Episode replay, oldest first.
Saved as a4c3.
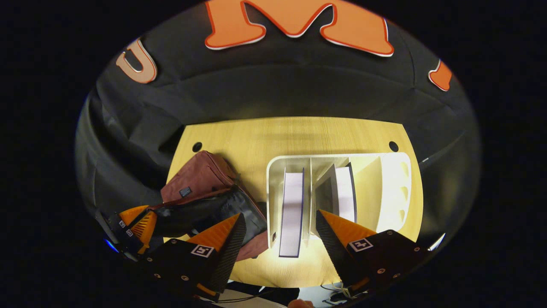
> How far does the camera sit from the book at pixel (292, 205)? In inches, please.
7.1 in.
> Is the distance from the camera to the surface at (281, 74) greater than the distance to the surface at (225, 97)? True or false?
False.
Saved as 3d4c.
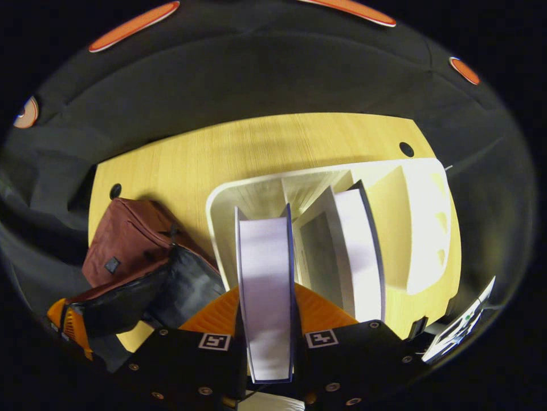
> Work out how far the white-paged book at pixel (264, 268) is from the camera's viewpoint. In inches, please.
4.0 in.
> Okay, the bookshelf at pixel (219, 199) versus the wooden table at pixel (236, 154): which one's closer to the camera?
The bookshelf.
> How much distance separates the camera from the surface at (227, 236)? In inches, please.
8.8 in.
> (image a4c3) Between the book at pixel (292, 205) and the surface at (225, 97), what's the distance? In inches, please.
14.4 in.
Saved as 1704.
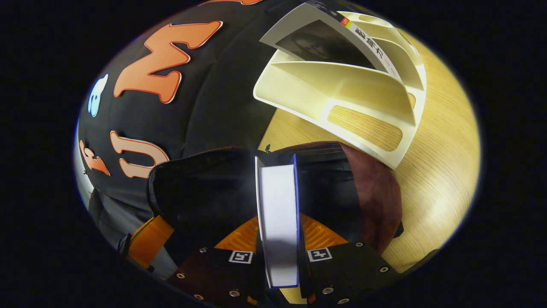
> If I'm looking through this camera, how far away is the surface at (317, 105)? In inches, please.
11.1 in.
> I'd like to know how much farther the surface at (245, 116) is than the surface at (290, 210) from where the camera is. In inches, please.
14.7 in.
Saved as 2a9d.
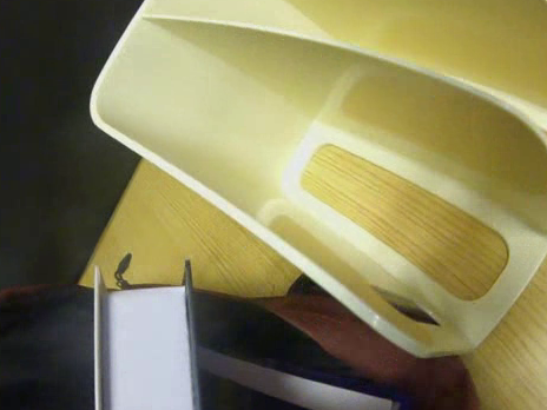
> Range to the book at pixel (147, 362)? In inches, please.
4.6 in.
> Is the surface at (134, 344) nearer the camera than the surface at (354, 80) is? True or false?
True.
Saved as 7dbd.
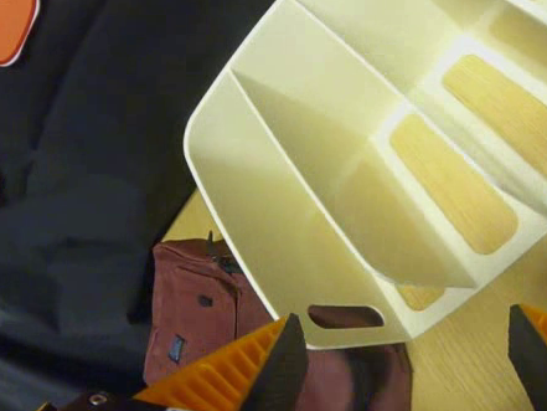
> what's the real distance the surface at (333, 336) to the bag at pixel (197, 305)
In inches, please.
9.5 in.
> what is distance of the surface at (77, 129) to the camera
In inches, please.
20.7 in.
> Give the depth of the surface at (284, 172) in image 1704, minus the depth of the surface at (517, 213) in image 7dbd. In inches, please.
-6.2 in.
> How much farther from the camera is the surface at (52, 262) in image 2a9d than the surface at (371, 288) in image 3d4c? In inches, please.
14.4 in.
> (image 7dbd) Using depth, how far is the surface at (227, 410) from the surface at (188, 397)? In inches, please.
0.5 in.
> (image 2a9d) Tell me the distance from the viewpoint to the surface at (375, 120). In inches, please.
11.2 in.
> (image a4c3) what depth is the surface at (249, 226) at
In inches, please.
13.7 in.
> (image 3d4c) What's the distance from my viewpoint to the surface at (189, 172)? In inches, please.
15.6 in.
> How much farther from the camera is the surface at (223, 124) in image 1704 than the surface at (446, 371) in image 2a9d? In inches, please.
11.0 in.
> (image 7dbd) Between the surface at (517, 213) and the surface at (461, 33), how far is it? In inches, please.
8.2 in.
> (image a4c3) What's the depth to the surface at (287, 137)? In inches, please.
20.0 in.
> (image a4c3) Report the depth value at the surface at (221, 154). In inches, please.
20.0 in.
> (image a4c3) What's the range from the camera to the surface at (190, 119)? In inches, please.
19.1 in.
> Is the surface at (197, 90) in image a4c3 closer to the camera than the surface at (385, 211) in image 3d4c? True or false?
False.
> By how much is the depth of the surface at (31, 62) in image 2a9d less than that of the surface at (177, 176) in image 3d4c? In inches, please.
2.6 in.
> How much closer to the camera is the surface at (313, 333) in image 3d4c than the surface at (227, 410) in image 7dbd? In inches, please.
1.2 in.
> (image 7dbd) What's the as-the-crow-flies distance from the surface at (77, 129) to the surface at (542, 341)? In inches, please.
23.3 in.
